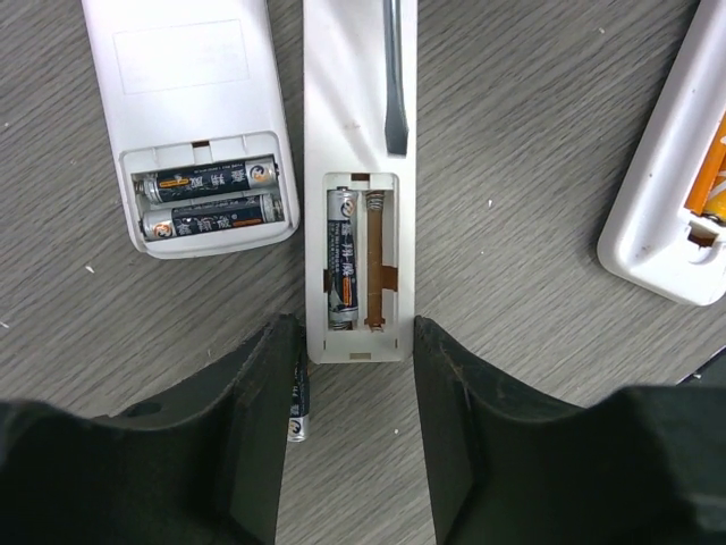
<question>How far away from the viewer does point (453, 206) sit? [metres] No need to be exact.</question>
<answer>0.16 m.</answer>
<question>How far away from the viewer does point (508, 170) sit? [metres] No need to be exact.</question>
<answer>0.17 m.</answer>
<question>How far away from the viewer does point (298, 31) sit? [metres] No need to be exact.</question>
<answer>0.15 m.</answer>
<question>How far away from the viewer does point (567, 443) sit? [metres] No need to be exact.</question>
<answer>0.04 m.</answer>
<question>How far away from the viewer does point (646, 237) sit? [metres] No need to be exact.</question>
<answer>0.15 m.</answer>
<question>How far away from the viewer does point (362, 291) sit? [metres] No need to be exact.</question>
<answer>0.14 m.</answer>
